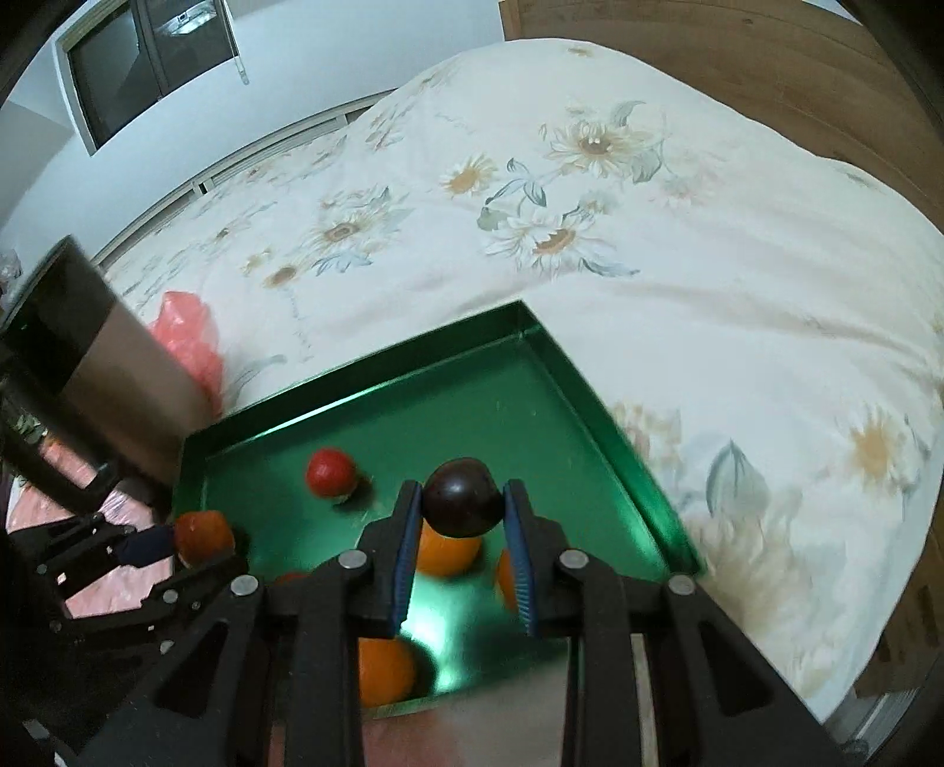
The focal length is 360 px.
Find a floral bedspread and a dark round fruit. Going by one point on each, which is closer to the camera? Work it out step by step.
Floral bedspread: at (738, 288), depth ≈ 24.1 cm
Dark round fruit: at (464, 504), depth ≈ 10.7 cm
Compare the depths: 10.7 < 24.1
Closer to the camera: dark round fruit
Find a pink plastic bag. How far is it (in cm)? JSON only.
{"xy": [184, 328], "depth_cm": 31.2}
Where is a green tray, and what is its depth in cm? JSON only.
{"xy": [487, 387], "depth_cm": 25.5}
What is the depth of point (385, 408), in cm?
25.7
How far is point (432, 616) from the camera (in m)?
0.167
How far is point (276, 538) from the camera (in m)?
0.205
